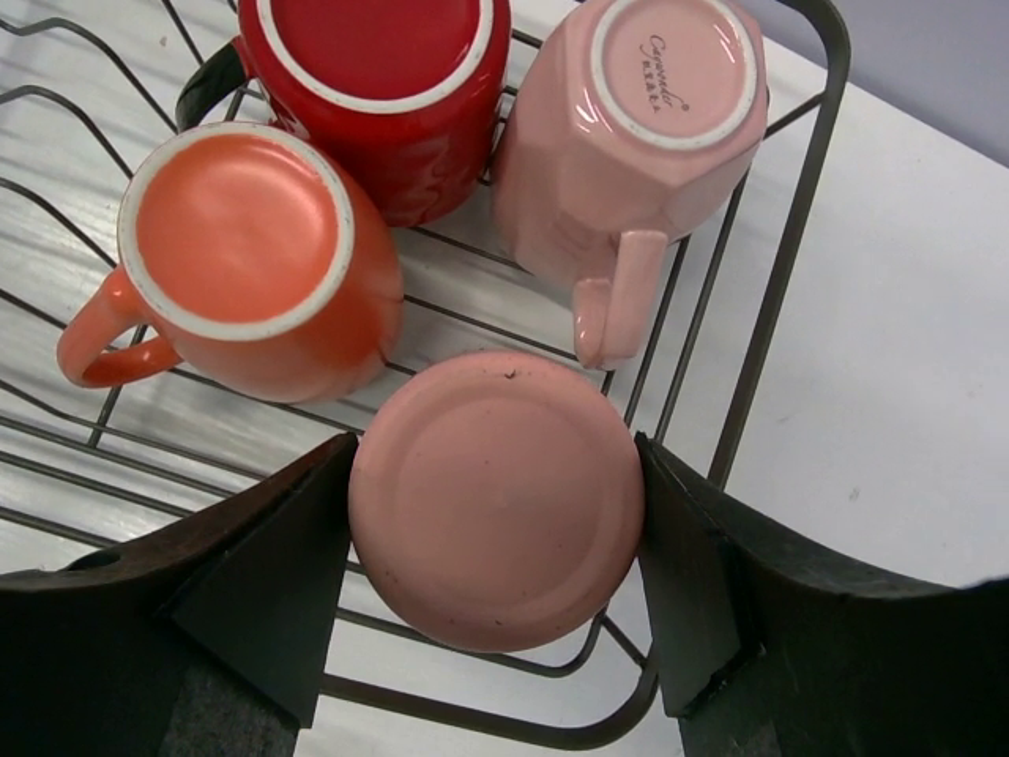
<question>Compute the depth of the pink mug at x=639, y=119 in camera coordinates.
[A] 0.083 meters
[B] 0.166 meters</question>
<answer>B</answer>
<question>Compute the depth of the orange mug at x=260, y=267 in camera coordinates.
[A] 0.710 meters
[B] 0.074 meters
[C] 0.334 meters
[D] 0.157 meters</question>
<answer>D</answer>
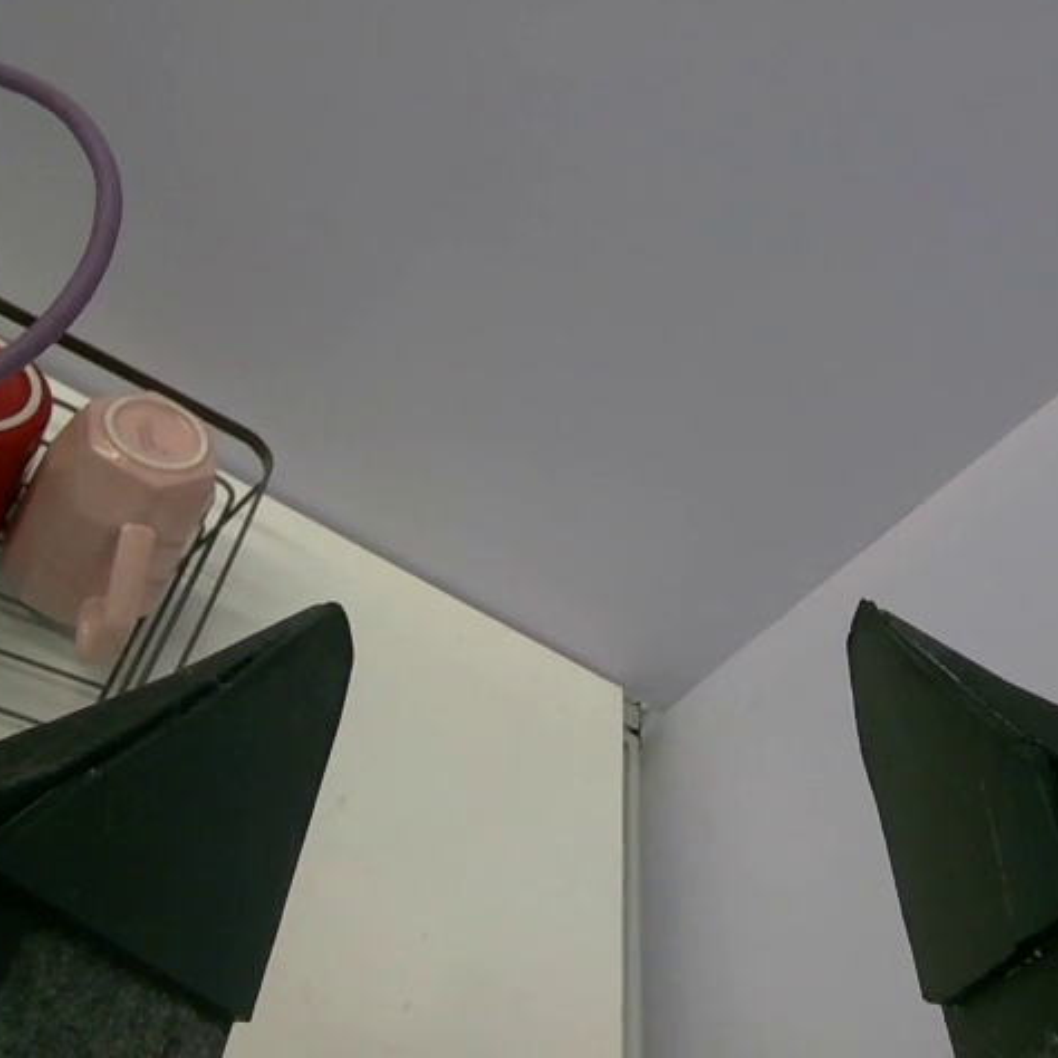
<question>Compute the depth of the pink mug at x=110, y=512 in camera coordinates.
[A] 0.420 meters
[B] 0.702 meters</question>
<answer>A</answer>
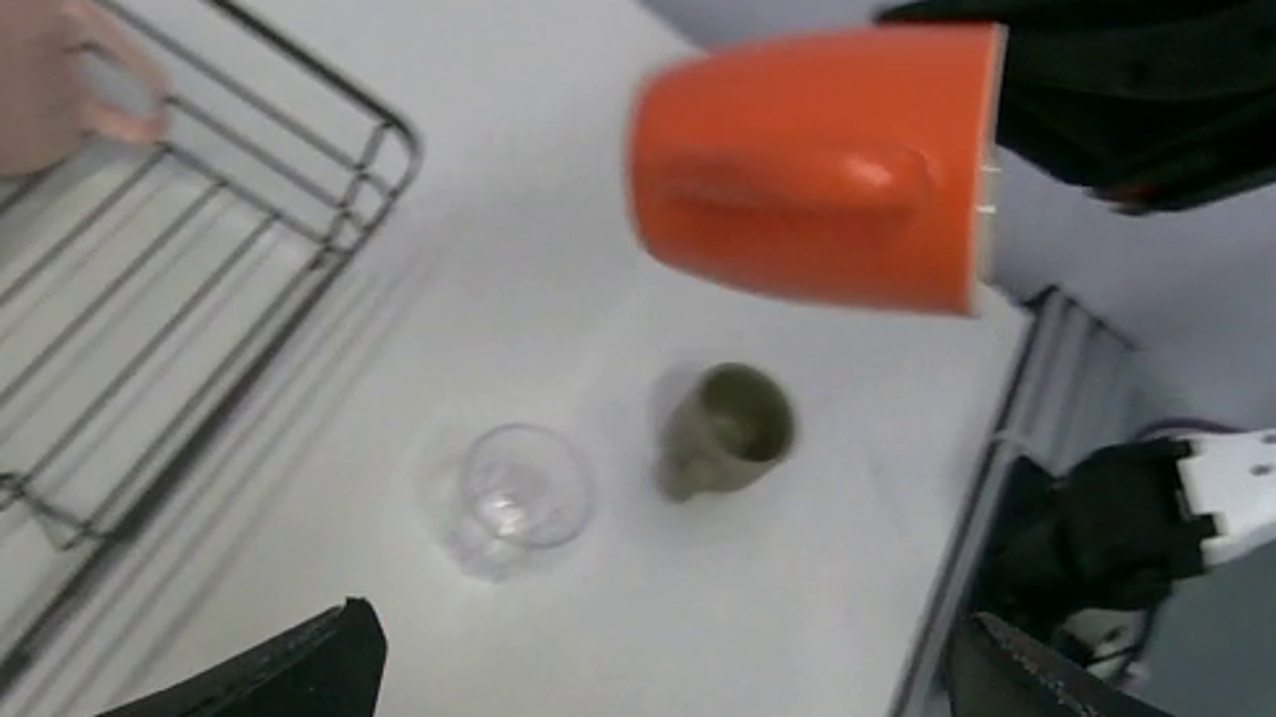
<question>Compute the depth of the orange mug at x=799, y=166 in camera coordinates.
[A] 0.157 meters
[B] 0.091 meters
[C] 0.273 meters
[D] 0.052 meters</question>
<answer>C</answer>
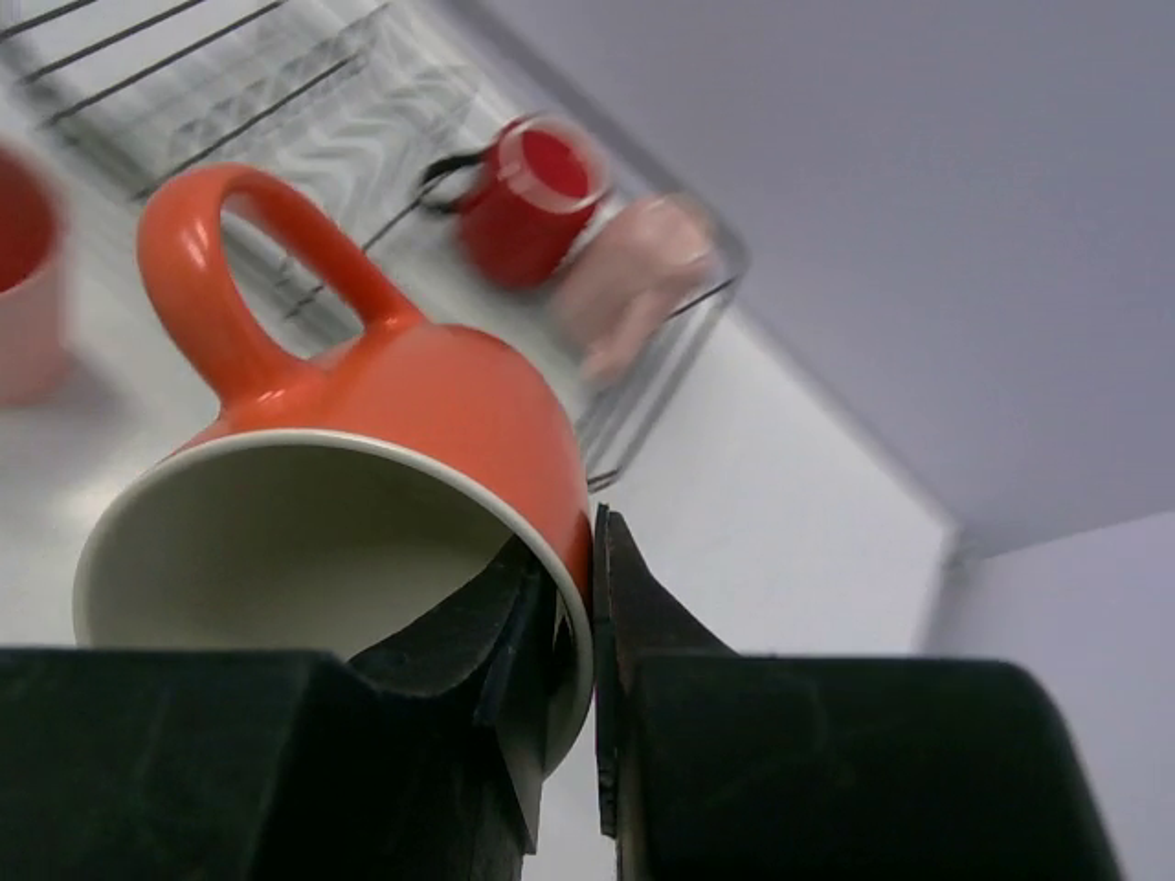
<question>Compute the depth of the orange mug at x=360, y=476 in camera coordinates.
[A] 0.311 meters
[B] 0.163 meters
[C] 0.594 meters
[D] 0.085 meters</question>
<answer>B</answer>
